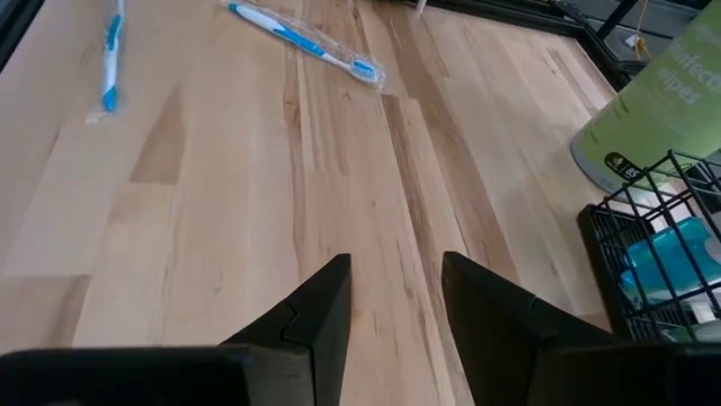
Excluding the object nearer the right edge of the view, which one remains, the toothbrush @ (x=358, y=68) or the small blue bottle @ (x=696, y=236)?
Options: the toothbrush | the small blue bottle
the toothbrush

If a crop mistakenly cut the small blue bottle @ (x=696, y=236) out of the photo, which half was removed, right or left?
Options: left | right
right

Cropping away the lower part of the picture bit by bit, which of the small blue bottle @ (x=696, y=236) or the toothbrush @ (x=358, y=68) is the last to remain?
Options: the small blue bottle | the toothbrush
the toothbrush

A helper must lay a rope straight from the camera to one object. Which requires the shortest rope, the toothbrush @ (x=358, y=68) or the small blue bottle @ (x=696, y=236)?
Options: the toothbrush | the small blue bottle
the small blue bottle

